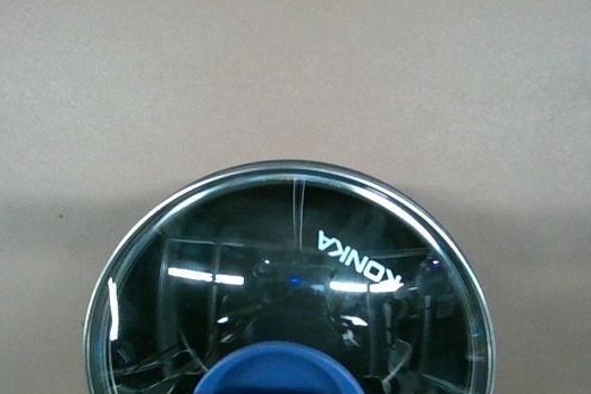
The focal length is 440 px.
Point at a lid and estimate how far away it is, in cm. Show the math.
Location: (306, 253)
Edge pixels: (97, 285), (489, 317)
Size in the image = √((489 - 97)² + (317 - 285)²) = 393 px
Physical size ≈ 16.0 cm
Distance = focal length × physical size / size in the image = 440 × 16.0 / 393 = 17.9 cm
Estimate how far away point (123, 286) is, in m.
0.180
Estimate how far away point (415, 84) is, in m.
0.240
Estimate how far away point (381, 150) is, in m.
0.247
